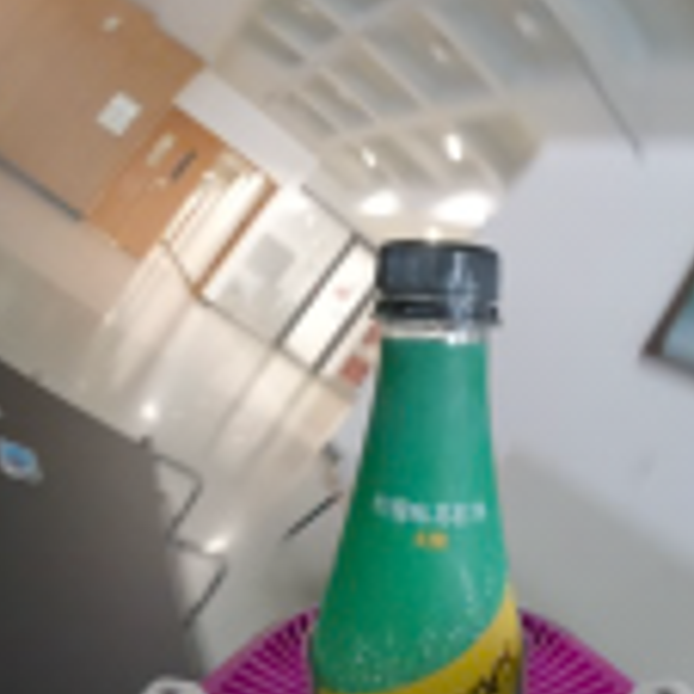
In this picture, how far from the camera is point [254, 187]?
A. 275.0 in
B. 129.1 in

A

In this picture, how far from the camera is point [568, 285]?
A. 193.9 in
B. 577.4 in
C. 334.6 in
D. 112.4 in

D

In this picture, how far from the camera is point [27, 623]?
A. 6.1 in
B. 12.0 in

B

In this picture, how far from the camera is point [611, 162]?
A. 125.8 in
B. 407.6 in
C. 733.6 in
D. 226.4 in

A

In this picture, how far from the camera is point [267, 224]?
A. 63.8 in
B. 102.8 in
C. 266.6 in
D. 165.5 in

C

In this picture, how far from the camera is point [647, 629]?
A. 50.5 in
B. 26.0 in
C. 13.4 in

A

